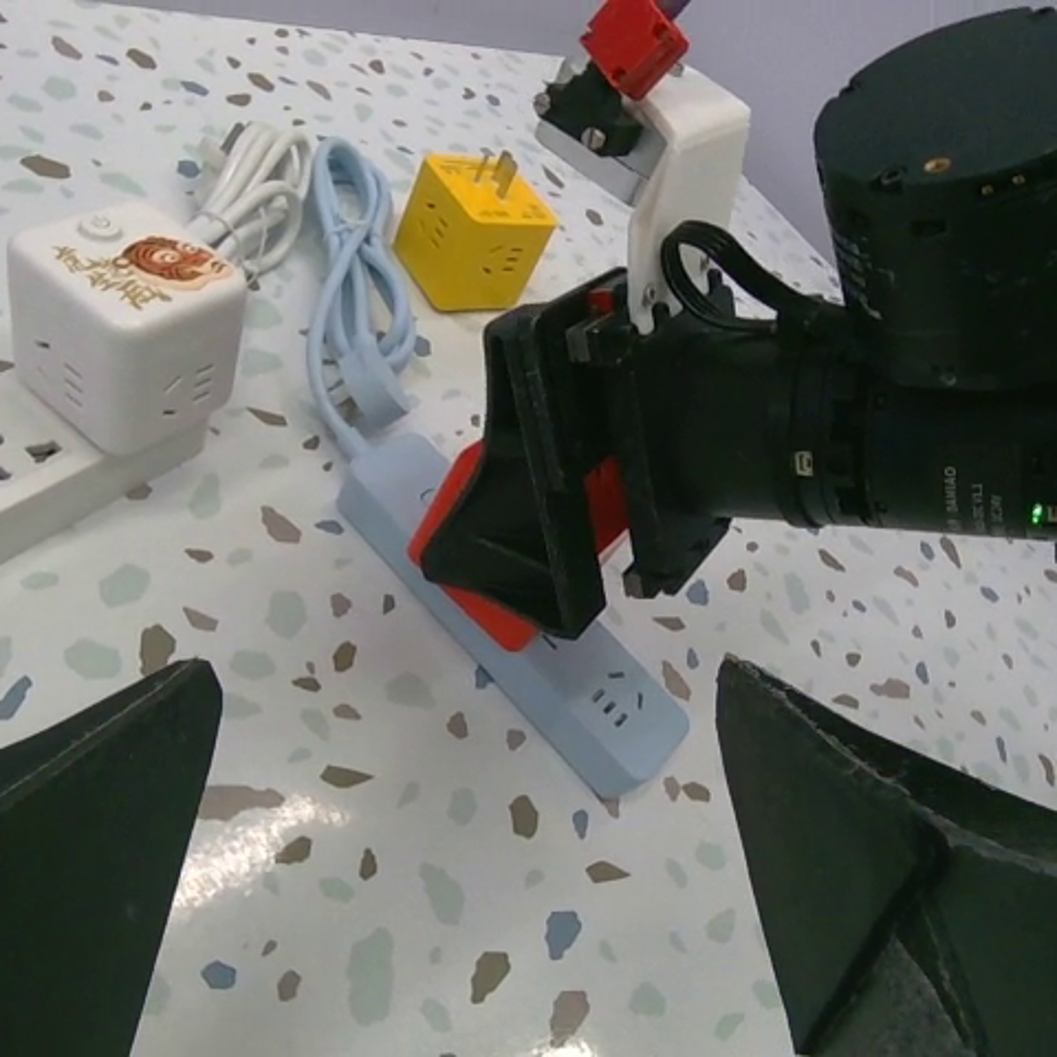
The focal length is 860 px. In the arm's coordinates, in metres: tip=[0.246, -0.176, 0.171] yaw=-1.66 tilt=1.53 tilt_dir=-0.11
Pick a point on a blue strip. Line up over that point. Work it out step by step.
Blue strip: pixel (622, 707)
Spot straight below the gripper: (271, 924)
Error right in the image: about 0.118 m
Error up in the image: about 0.086 m
Image right, in the arm's axes = (cos(yaw), sin(yaw)) = (cos(-1.66), sin(-1.66)) = (-0.089, -0.996)
Image up, in the arm's axes = (-sin(yaw), cos(yaw)) = (0.996, -0.089)
Move = error right * image right + error up * image up = 0.118 * (-0.089, -0.996) + 0.086 * (0.996, -0.089) = (0.075, -0.125) m
Goal = tip + move = (0.246, -0.176) + (0.075, -0.125) = (0.321, -0.301) m
Distance to move = sqrt(0.075^2 + (-0.125)^2) = 0.146 m
Already lined up (within 0.02 m)? 0.146 >= 0.02, so no
